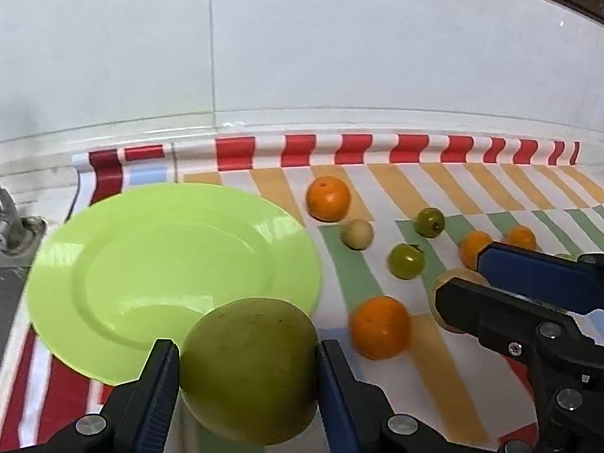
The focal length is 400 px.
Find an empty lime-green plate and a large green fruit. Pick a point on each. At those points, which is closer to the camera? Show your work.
Empty lime-green plate: pixel (146, 274), depth ≈ 30.1 cm
Large green fruit: pixel (250, 379), depth ≈ 10.6 cm
Depths: 10.6 < 30.1
Closer: large green fruit
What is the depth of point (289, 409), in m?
0.108
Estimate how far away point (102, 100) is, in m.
0.383
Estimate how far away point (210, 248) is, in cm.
32.5
